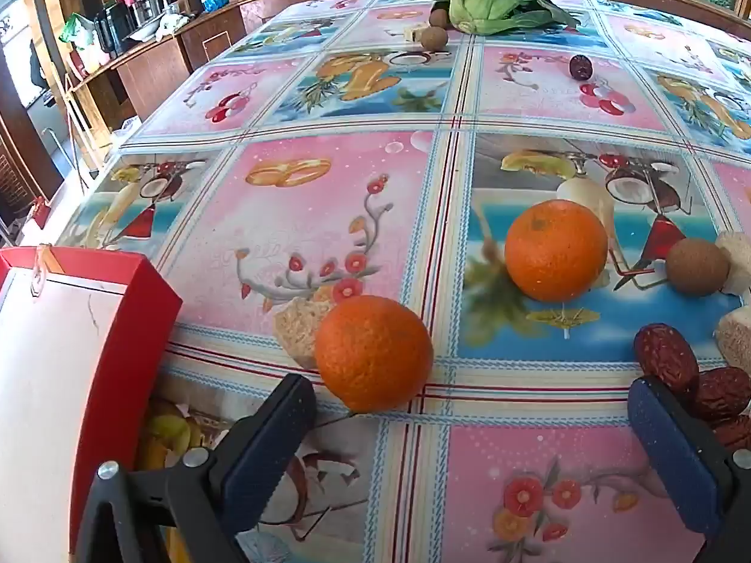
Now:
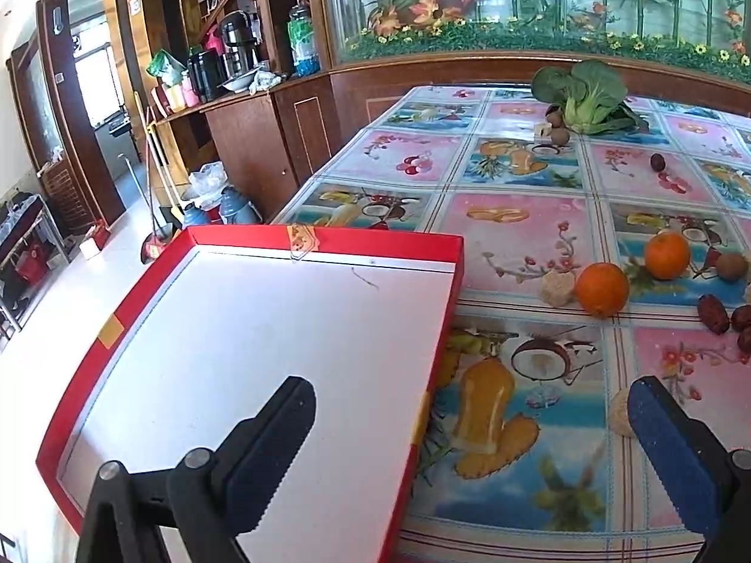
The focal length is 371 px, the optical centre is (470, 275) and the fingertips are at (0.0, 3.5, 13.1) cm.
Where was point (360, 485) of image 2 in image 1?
out of view
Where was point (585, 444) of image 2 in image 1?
out of view
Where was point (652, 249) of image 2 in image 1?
[519, 240]
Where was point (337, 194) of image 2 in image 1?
[127, 171]
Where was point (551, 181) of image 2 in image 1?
[394, 104]
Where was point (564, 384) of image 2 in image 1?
[293, 537]
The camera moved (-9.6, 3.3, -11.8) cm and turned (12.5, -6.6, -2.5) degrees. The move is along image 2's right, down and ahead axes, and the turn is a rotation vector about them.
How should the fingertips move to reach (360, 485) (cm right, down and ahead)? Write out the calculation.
Match in image 1: out of view, so can't triangulate
Depth ≈ 13.6 cm
Right of the camera ≈ -4.7 cm
Down from the camera ≈ 9.0 cm
Offset = (right, down, depth) - fingertips = (-4.7, 9.0, 13.6) - (0.0, 3.5, 13.1) = (-4.7, 5.5, 0.5) cm
Is that point where the fingertips would close? no
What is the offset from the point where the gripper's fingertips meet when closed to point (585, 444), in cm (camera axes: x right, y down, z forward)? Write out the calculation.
Match in image 1: out of view, so can't triangulate
Depth ≈ 15.6 cm
Right of the camera ≈ 5.4 cm
Down from the camera ≈ 8.0 cm
Offset = (right, down, depth) - fingertips = (5.4, 8.0, 15.6) - (0.0, 3.5, 13.1) = (5.4, 4.5, 2.5) cm
Is that point where the fingertips would close? no
